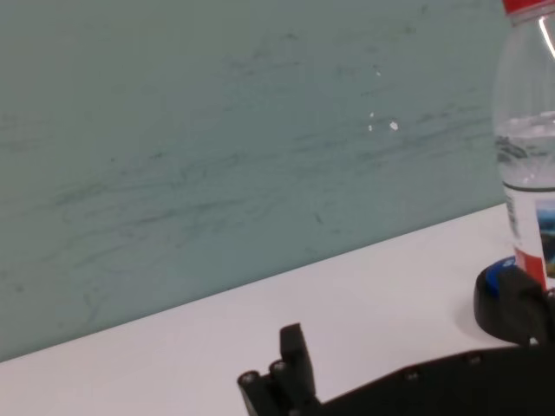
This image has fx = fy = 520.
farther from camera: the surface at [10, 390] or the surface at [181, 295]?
surface at [181, 295]
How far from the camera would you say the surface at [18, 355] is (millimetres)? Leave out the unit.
546
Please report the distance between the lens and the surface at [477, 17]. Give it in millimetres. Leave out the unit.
553
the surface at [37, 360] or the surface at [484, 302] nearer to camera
surface at [484, 302]
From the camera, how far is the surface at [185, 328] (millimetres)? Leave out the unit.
511
